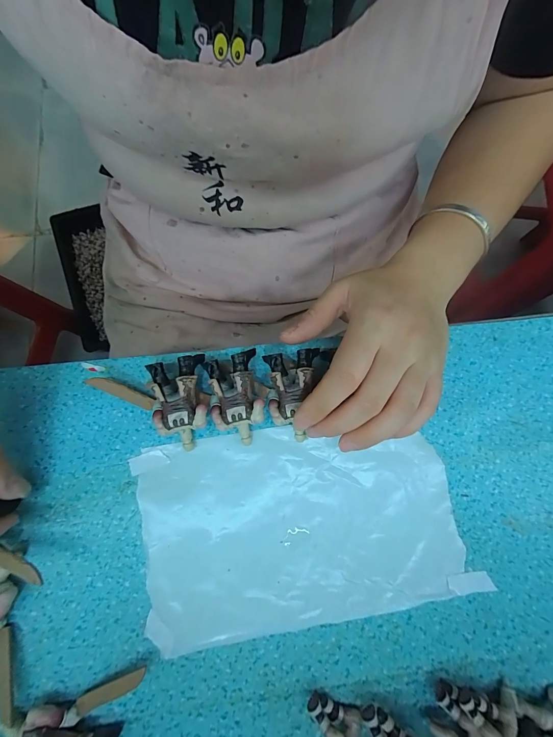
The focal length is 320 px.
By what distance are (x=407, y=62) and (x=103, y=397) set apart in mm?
263

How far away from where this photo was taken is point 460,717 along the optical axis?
174mm

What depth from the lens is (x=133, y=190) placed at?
0.33 metres

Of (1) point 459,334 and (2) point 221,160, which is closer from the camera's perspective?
(2) point 221,160

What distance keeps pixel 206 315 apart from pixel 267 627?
293 millimetres

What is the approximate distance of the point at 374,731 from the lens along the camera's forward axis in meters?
0.17

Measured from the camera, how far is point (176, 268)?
1.157 feet

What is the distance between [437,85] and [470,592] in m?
0.30

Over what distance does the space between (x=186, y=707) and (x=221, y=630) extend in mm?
41

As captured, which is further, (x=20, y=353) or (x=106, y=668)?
(x=20, y=353)

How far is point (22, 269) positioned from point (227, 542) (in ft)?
3.90

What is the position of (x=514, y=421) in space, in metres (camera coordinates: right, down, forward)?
(0.168, 0.038, 0.228)

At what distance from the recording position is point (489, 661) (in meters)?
0.19

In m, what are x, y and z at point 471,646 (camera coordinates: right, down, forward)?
(0.118, 0.168, 0.195)

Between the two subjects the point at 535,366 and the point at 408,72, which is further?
the point at 535,366

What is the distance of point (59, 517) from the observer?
0.662 ft

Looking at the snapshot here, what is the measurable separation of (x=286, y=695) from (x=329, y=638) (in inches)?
1.48

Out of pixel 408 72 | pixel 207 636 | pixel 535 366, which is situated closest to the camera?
pixel 408 72

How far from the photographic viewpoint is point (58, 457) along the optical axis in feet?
0.69

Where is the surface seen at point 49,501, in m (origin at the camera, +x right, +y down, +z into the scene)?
(-0.143, 0.084, 0.203)

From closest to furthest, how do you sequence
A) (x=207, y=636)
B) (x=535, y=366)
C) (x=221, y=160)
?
(x=207, y=636)
(x=221, y=160)
(x=535, y=366)

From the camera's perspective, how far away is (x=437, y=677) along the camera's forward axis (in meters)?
0.19

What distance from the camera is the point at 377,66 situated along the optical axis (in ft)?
0.54
